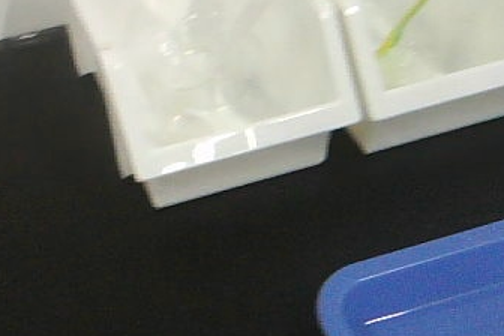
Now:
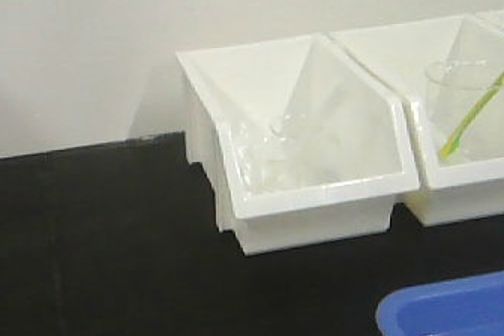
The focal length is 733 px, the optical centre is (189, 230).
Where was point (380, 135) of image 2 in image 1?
[312, 51]
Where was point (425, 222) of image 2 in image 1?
[367, 149]
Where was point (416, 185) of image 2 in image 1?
[355, 117]
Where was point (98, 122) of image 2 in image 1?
out of view
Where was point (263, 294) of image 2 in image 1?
[179, 266]
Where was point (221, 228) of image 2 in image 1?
[124, 173]
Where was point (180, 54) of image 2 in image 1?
out of view
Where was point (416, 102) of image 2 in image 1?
[351, 7]
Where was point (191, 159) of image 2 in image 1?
[81, 69]
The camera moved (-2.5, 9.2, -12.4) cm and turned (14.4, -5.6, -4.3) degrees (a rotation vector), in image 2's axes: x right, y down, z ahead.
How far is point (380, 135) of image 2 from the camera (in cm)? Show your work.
In image 1: (312, 51)
Lens distortion: small
Without the rotation = (312, 51) rotated by (-14.4, 5.6, 4.3) degrees = (389, 249)
Parallax in y = 249 - 135 = 114 px
Pixels from centre = 249 - 230 = 19 px
Depth = (focal length * move down - pixels from centre * move ahead) / parallax = (733 * 9.2 - 19 * (-12.4)) / 114 = (6743.6 - (-235.6)) / 114 = 6979.2 / 114 = 61.2 cm
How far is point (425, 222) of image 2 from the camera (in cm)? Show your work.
In image 1: (367, 149)
Lens distortion: small
Without the rotation = (367, 149) rotated by (-14.4, 5.6, 4.3) degrees = (445, 352)
Parallax in y = 352 - 222 = 130 px
Pixels from centre = 352 - 230 = 122 px
Depth = (focal length * move down - pixels from centre * move ahead) / parallax = (733 * 9.2 - 122 * (-12.4)) / 130 = (6743.6 - (-1512.8)) / 130 = 8256.4 / 130 = 63.5 cm
